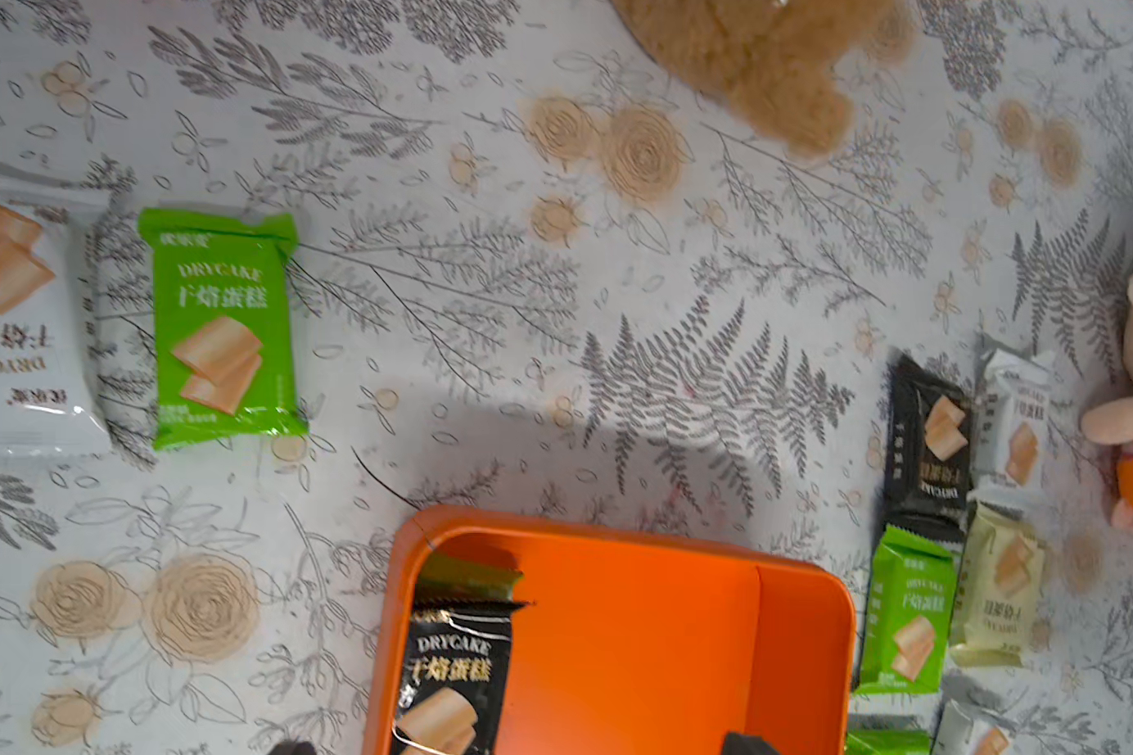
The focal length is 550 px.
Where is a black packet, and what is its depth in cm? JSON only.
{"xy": [459, 632], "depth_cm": 20.6}
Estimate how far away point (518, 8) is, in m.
0.249
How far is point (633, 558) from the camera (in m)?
0.263
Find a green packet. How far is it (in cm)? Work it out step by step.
Pixel: (218, 259)
Edges: (216, 216), (232, 434)
Apparent span = √((232 − 216)² + (434 − 216)²) = 219 px
True span ≈ 7.6 cm
Distance from the camera = focal length × true span / apparent span = 550 × 7.6 / 219 = 19.1 cm
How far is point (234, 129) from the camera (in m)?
0.218
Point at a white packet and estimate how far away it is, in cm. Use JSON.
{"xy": [6, 393], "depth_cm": 18.5}
